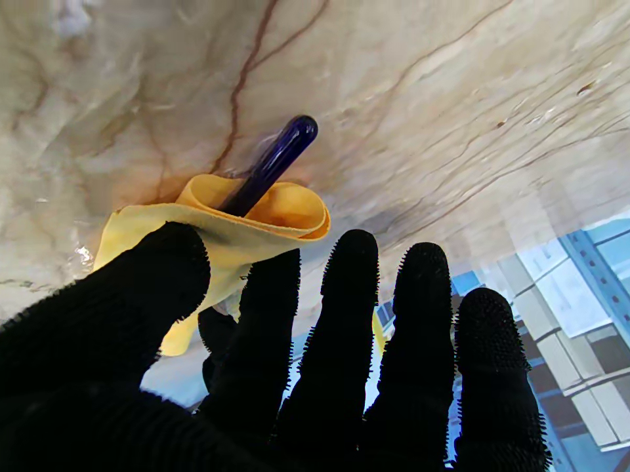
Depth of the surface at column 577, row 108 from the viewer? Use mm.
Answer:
Estimated at 120 mm.
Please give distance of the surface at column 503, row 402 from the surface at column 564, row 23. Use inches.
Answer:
Straight line: 3.7 in.
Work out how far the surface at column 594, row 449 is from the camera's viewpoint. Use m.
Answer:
0.281 m, roughly.
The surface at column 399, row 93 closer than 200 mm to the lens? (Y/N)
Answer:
Y
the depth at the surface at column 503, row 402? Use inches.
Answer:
I'd say 3.7 in.
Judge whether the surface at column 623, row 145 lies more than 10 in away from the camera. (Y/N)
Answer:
N
